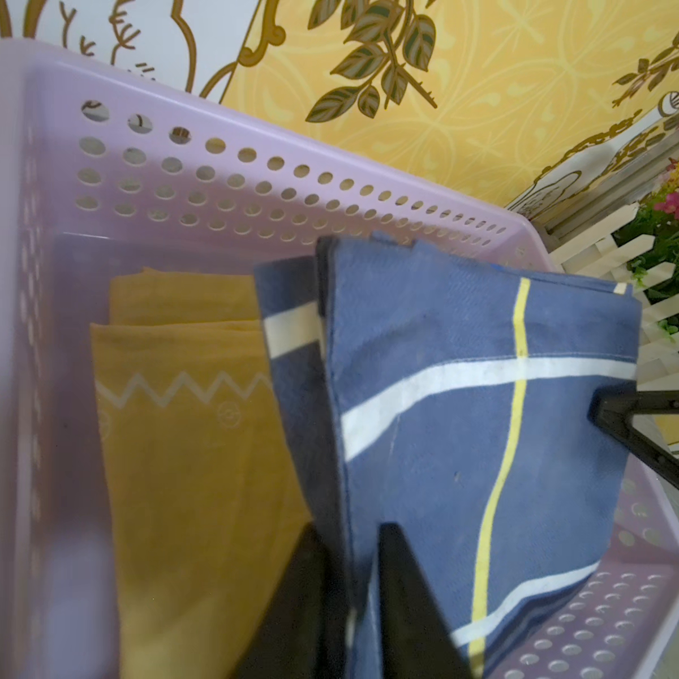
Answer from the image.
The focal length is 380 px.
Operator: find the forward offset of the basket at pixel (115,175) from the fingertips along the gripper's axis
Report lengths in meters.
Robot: 0.111 meters.
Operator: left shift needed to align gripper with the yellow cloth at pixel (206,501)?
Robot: Yes.
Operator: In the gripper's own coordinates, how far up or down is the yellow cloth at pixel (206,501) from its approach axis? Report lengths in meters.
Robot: 0.034 meters down.
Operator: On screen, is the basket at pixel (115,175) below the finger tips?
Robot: No.
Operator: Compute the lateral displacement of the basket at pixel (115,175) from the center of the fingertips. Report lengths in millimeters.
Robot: 100 millimeters left.
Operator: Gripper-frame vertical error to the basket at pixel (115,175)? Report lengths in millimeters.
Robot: 70 millimeters up.
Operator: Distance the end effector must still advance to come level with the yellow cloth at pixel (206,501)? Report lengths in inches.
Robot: 1.6 inches.
